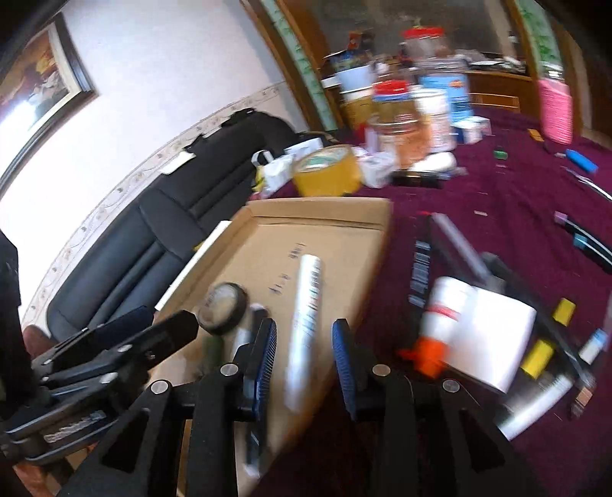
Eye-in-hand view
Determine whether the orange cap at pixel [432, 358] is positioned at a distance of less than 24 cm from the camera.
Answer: yes
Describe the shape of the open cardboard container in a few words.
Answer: Shallow rectangular tray
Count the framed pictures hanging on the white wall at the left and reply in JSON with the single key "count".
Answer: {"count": 1}
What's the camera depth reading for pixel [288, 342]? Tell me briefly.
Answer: 18.6 cm from the camera.
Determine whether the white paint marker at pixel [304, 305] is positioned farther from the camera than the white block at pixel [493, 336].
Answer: yes
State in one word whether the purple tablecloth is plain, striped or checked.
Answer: Plain
